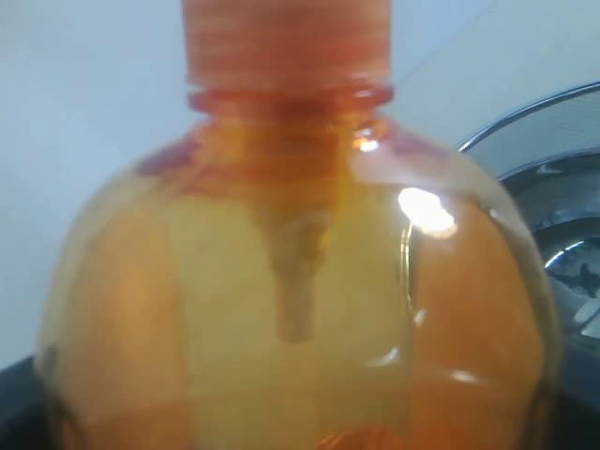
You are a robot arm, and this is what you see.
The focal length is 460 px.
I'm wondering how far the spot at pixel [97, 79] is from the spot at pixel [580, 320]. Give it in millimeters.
Estimated: 387 mm.
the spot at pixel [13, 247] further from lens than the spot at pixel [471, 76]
Nope.
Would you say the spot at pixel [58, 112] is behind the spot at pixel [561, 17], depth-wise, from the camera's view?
Nope.
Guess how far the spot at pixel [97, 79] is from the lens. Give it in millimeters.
Maybe 398 mm.
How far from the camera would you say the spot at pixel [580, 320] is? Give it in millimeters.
About 218 mm.
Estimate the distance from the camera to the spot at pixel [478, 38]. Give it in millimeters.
I'd say 590 mm.
